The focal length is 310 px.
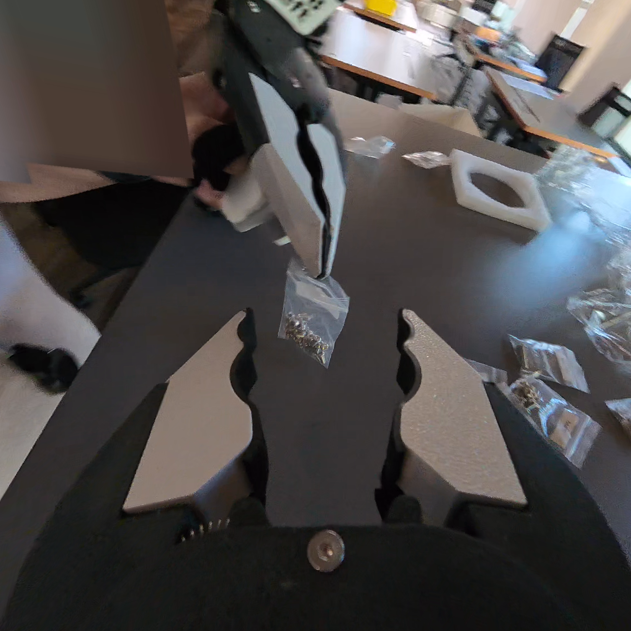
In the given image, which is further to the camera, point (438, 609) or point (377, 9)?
point (377, 9)

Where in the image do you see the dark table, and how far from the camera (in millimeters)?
[421,247], 297 millimeters

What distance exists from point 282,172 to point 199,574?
151 millimetres

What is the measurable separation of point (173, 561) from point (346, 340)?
174 mm

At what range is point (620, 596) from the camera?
0.042 metres

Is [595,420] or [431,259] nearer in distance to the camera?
[595,420]

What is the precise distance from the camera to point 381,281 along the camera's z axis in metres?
0.257

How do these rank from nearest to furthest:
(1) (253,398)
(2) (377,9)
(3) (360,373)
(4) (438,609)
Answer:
(4) (438,609), (1) (253,398), (3) (360,373), (2) (377,9)

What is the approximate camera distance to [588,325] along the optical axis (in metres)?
0.269

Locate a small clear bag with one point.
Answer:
[313, 318]

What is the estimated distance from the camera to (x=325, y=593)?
0.043m

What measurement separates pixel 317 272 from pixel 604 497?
0.227 m

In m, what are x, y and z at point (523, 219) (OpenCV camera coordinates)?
(0.247, -0.111, 0.357)

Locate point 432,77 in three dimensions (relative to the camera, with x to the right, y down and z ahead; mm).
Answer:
(836, -1652, 2235)

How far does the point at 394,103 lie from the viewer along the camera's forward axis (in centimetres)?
250.5

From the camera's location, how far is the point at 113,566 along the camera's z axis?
0.051 m

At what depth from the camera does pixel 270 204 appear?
171 millimetres

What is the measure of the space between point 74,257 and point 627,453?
1.879 meters

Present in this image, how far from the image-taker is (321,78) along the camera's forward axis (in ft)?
0.700
